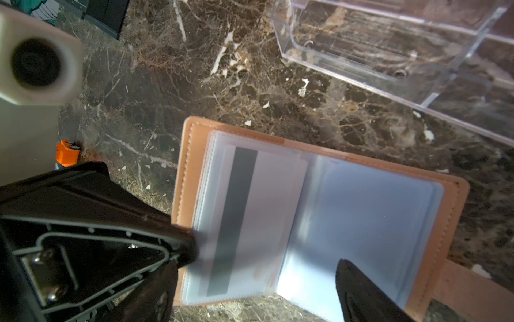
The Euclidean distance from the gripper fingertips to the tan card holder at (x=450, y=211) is 0.109 meters.
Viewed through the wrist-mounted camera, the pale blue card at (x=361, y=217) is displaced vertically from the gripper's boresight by 0.014 meters up.
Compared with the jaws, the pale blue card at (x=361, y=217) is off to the right.
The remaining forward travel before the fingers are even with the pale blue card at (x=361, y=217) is 0.021 meters.
